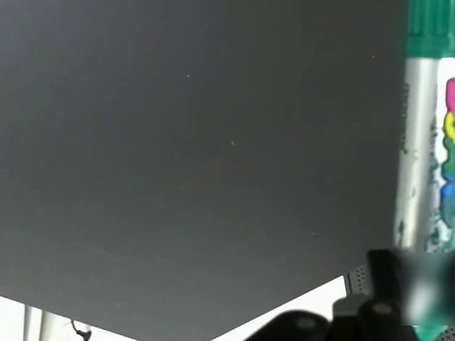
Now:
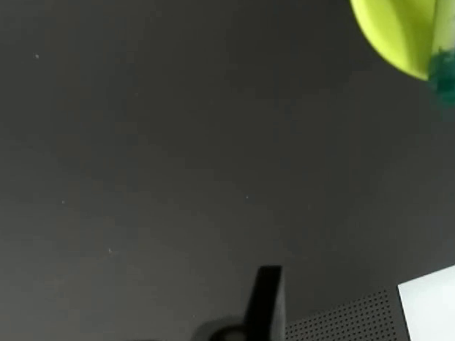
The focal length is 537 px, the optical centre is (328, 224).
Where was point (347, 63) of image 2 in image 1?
out of view
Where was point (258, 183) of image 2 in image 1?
[384, 36]
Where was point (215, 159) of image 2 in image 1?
[339, 4]
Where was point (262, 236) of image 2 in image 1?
[386, 115]
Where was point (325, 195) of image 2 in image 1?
hidden
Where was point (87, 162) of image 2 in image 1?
[211, 19]
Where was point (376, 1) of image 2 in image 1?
out of view
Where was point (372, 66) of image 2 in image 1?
out of view
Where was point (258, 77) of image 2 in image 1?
out of view
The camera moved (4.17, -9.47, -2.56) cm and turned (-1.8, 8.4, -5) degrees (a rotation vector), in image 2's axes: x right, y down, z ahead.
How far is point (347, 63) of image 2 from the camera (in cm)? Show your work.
Same point in image 1: out of view, so can't triangulate
Depth ≈ 27.5 cm
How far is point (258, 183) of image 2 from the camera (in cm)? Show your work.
Same point in image 1: (384, 36)
Lens distortion: small
Corrected for the turn = (384, 36) rotated by (1.8, -8.4, 5) degrees = (322, 20)
Parallax in y = 20 - 183 = -163 px
Pixels from centre = 20 - 224 = -204 px
Depth = (focal length × move down - pixels from centre × move ahead) / parallax = (537 × (-9.47) - (-204) × (-2.56)) / (-163) = (-5085.39 - 522.24) / (-163) = -5607.63 / (-163) = 34.4 cm
